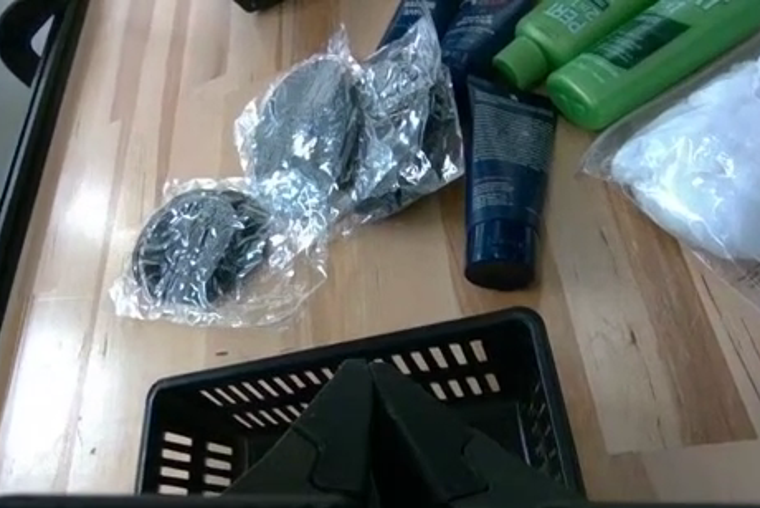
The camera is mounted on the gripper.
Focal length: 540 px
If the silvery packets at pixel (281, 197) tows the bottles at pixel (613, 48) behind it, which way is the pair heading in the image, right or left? left
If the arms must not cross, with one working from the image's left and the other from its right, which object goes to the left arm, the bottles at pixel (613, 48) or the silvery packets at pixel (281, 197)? the silvery packets
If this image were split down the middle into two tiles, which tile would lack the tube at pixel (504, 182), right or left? left
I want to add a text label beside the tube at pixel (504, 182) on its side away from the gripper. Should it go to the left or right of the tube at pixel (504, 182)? right
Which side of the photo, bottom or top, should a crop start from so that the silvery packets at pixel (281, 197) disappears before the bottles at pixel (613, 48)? bottom
